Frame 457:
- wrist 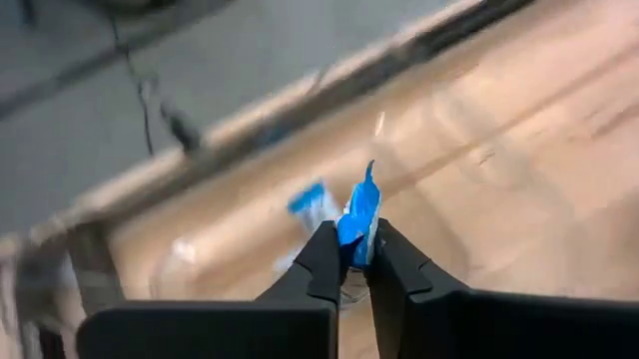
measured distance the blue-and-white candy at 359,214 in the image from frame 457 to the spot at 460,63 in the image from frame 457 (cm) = 26
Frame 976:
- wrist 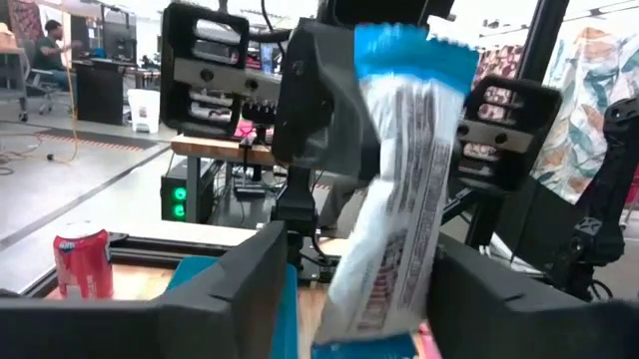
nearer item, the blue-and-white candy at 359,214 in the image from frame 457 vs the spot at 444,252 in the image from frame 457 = blue-and-white candy at 359,214 in the image from frame 457
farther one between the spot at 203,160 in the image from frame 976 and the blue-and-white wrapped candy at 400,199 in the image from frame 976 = spot at 203,160 in the image from frame 976
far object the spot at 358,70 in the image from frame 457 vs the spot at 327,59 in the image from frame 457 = spot at 327,59 in the image from frame 457
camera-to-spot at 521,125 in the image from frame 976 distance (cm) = 16
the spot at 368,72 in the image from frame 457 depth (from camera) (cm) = 29
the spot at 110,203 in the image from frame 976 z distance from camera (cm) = 267
